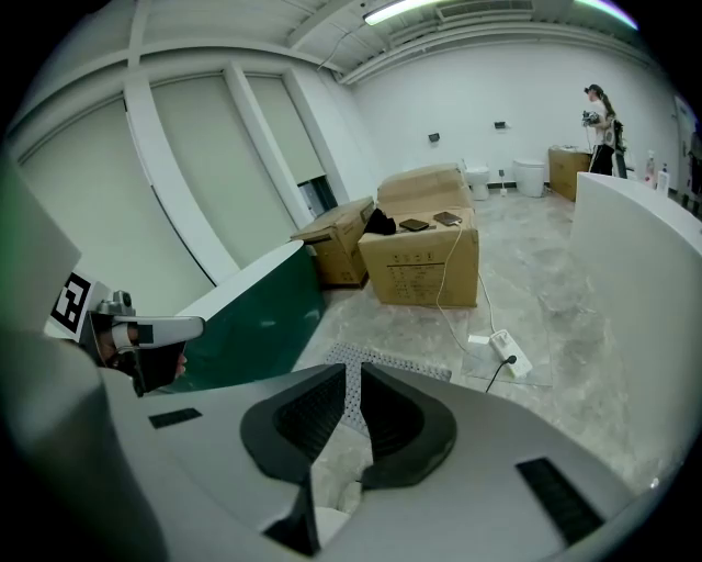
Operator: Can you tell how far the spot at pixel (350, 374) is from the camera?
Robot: The camera is 29.6 inches from the spot at pixel (350, 374).
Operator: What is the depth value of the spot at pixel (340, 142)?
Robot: 74.4 inches or so.
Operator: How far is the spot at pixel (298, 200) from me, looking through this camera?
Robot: Maybe 59.3 inches.
